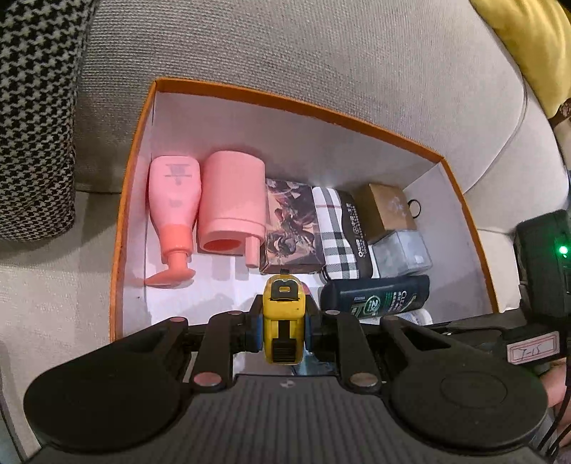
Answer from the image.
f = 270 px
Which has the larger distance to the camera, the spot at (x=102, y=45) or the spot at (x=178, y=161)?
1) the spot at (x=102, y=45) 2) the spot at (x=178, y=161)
2) the spot at (x=178, y=161)
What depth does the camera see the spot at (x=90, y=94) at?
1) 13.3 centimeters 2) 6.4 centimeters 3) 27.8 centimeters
1) 13.3 centimeters
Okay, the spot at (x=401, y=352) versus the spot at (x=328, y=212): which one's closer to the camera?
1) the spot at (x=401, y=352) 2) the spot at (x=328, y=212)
1) the spot at (x=401, y=352)
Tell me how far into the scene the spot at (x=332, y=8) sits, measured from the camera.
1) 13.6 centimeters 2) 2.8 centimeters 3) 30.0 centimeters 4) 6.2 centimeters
1) 13.6 centimeters
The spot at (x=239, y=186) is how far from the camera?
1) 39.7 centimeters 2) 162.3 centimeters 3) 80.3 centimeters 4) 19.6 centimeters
4) 19.6 centimeters
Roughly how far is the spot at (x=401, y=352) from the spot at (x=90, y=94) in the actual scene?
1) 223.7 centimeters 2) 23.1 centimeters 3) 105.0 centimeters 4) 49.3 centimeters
2) 23.1 centimeters
